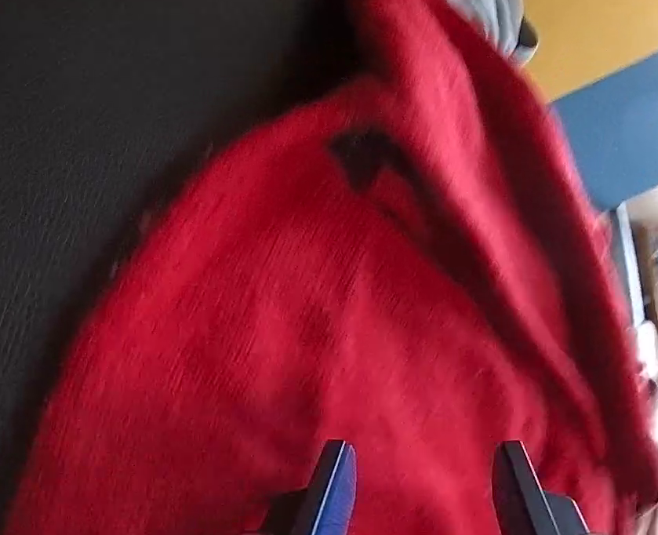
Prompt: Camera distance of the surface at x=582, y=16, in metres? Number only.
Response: 0.782

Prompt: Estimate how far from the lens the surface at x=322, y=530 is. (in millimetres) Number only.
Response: 83

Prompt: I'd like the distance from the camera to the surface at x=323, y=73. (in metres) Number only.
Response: 0.211

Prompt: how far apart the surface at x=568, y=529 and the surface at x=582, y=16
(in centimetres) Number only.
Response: 100.8

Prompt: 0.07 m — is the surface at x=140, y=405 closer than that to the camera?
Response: No.

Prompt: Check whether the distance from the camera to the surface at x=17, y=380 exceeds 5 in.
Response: No.

